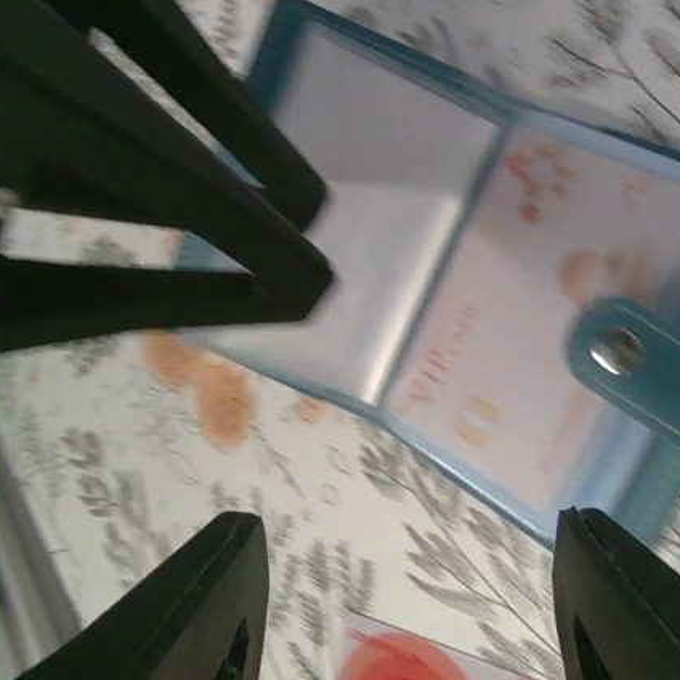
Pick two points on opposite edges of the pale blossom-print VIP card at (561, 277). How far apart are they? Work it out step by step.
True size: about 8.6 cm
Edges: (468, 465), (619, 162)
Apparent size = sqrt((619 - 468)^2 + (465 - 162)^2) = 339 px
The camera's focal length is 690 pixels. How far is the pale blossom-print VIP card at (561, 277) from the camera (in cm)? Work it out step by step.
Depth = focal length * true size / apparent size = 690 * 8.6 / 339 = 17.5 cm
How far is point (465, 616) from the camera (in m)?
0.189
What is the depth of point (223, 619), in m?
0.077
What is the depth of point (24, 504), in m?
0.316
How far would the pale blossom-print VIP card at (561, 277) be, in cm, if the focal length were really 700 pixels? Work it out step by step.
Depth = focal length * true size / apparent size = 700 * 8.6 / 339 = 17.8 cm
